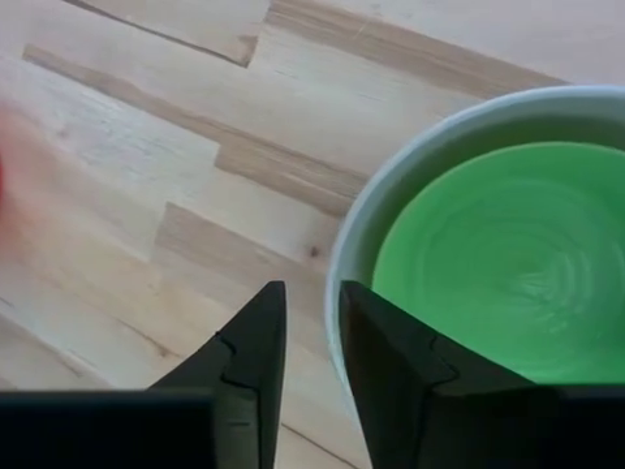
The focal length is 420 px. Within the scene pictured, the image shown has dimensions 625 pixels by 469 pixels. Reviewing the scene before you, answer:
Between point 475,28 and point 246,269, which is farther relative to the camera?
point 246,269

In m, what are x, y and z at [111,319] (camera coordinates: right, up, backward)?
(-0.131, -0.055, -0.265)

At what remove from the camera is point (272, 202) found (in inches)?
9.16

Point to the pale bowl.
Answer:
(371, 223)

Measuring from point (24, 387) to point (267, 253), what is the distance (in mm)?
216

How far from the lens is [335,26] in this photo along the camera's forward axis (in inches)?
8.47

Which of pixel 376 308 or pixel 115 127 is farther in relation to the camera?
pixel 115 127

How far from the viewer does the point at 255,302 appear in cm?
9.0

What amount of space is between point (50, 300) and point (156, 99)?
15.6 cm

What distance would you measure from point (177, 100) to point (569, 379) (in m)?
0.241

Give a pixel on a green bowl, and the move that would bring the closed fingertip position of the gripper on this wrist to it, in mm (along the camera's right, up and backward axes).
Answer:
(529, 261), offset (95, 7, -88)

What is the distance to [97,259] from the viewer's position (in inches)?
10.34

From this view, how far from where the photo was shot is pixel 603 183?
176 millimetres

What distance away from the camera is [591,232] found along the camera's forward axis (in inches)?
7.42

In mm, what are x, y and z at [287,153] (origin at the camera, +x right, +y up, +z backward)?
(-14, 44, -228)

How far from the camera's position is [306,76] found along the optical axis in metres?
0.221

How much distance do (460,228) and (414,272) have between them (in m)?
0.029

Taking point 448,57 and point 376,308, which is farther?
point 448,57

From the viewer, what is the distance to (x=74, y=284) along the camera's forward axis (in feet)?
0.881
